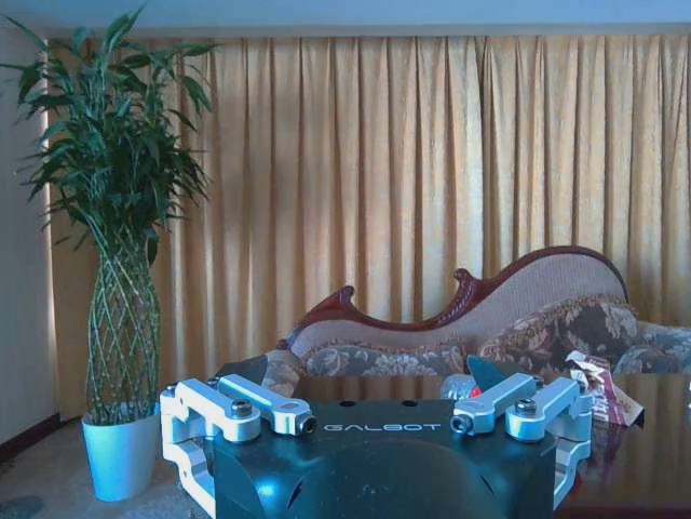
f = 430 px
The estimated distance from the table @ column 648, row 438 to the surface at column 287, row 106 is 2.44 metres.
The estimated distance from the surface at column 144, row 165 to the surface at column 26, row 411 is 1.64 metres.
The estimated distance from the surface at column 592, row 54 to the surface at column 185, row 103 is 2.50 metres.
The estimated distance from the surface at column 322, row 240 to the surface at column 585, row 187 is 1.66 metres.
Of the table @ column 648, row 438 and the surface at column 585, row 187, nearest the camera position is the table @ column 648, row 438.
